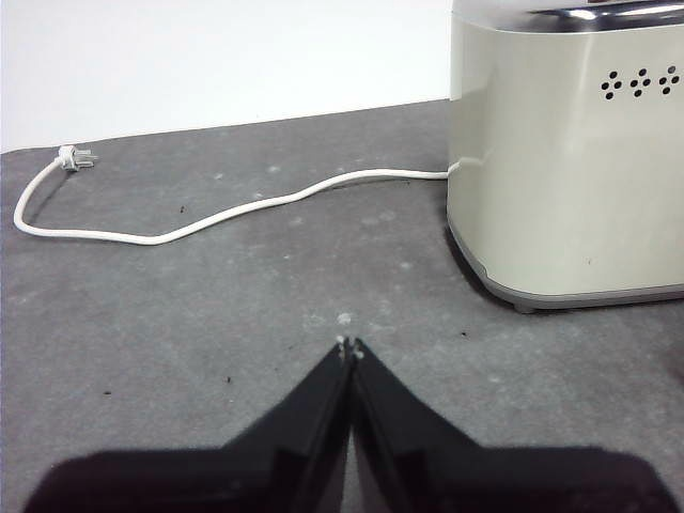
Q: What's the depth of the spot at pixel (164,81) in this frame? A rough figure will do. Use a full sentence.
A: The depth of the spot at pixel (164,81) is 69 cm.
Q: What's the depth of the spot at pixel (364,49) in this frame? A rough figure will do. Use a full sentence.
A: The depth of the spot at pixel (364,49) is 71 cm.
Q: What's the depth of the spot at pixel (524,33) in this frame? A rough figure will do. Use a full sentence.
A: The depth of the spot at pixel (524,33) is 23 cm.
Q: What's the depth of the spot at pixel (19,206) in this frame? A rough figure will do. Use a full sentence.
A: The depth of the spot at pixel (19,206) is 50 cm.
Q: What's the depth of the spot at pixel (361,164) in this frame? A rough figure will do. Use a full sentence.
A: The depth of the spot at pixel (361,164) is 55 cm.
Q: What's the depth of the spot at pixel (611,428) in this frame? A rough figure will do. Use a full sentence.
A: The depth of the spot at pixel (611,428) is 24 cm.
